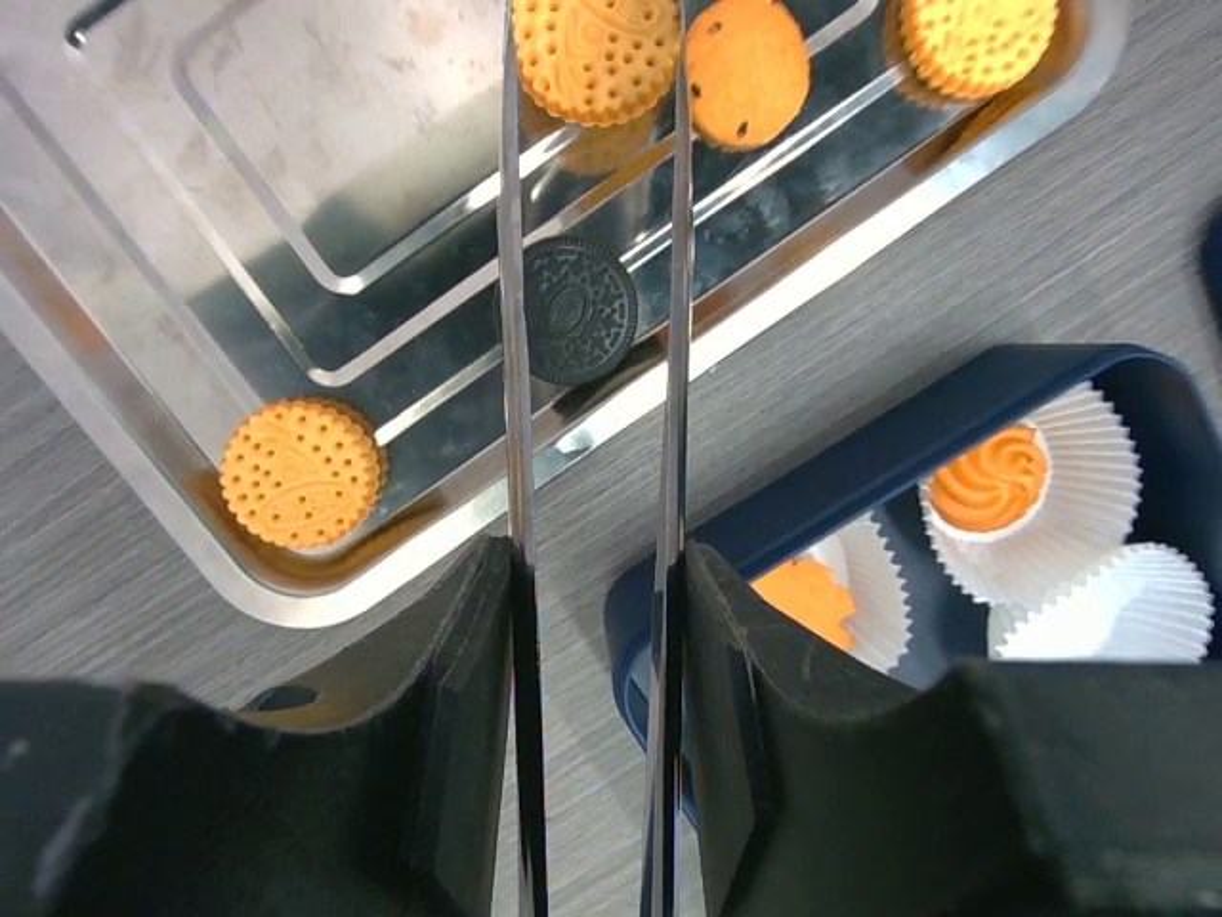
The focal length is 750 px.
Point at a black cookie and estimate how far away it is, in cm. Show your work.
Location: (579, 312)
Edge pixels: (580, 237), (580, 384)
Span in the image = 384 - 237 = 147 px
Real span ~ 4.5 cm
Distance from the camera = focal length * real span / span in the image = 750 * 4.5 / 147 = 23.0 cm
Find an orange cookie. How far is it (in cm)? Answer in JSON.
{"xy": [594, 54], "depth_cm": 22.2}
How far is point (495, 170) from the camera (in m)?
0.237
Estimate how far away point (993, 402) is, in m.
0.212
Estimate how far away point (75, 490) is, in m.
0.243
